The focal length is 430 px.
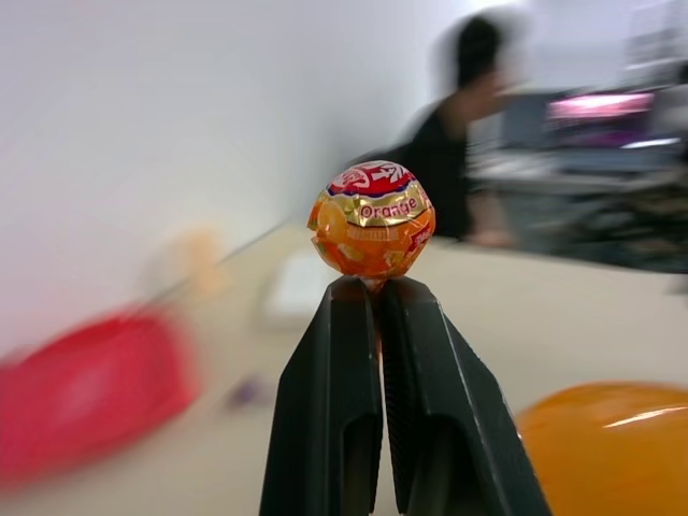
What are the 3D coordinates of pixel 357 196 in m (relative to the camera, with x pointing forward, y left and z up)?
(0.087, -0.003, 0.013)

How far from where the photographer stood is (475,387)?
64mm

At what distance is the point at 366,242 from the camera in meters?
0.085

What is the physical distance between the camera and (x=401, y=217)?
86 millimetres

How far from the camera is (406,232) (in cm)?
8.5

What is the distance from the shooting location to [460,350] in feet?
0.227

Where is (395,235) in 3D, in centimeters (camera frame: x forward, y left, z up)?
(8.5, -1.0, 0.5)

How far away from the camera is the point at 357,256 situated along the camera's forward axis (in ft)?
0.282

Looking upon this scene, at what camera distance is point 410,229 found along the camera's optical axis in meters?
0.086

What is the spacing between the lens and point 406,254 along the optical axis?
0.087m

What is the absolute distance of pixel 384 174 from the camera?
0.091 m
